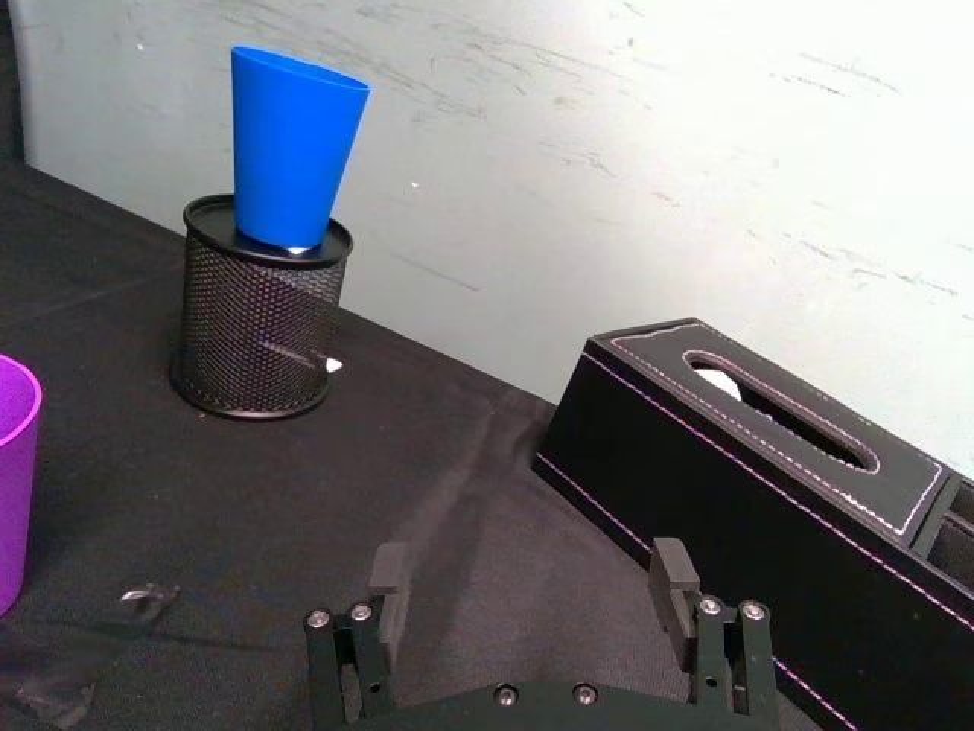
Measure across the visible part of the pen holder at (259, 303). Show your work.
Actual span ≈ 7.6 cm
Edges: (183, 298), (335, 324)
Span in the image = √((335 - 183)² + (324 - 298)²) = 154 px
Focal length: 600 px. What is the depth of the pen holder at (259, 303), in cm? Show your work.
Depth = focal length · actual span / span in the image = 600 · 7.6 / 154 = 29.6 cm
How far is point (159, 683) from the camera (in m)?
0.198
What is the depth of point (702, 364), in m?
0.370
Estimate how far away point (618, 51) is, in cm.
56.7
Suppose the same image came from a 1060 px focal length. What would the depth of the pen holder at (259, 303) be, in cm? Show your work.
Depth = focal length · actual span / span in the image = 1060 · 7.6 / 154 = 52.3 cm
